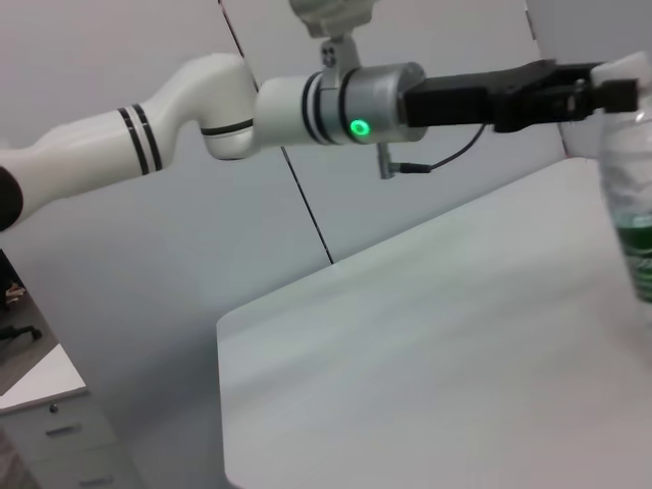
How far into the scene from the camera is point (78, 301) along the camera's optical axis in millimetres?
842

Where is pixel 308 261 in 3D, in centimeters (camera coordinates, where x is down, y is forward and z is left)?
(2.3, 91.1, 3.7)

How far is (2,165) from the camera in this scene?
448 millimetres

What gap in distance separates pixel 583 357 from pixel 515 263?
0.684ft

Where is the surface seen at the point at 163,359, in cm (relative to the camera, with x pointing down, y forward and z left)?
(16.3, 89.2, 24.4)

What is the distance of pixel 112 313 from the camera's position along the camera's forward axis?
0.857 m

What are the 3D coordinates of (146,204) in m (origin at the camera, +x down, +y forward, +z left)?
(-0.056, 0.829, 0.250)

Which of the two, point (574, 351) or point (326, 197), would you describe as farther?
point (326, 197)

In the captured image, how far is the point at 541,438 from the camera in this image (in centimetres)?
42.5

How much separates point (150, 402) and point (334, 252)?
34.8 cm

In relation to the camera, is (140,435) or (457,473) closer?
(457,473)

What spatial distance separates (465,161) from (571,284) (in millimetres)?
367

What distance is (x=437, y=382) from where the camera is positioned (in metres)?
0.531

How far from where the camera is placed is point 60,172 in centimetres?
47.3

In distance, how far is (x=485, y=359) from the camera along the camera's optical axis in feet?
1.758

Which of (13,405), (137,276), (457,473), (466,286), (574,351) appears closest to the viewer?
(457,473)

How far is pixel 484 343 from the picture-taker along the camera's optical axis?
55.9cm

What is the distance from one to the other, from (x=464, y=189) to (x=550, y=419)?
542 millimetres

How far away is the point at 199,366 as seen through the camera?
0.908 metres

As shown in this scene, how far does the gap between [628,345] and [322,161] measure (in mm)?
506

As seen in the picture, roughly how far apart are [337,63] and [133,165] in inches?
7.13

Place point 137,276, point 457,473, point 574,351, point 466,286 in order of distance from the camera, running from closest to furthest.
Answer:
point 457,473
point 574,351
point 466,286
point 137,276
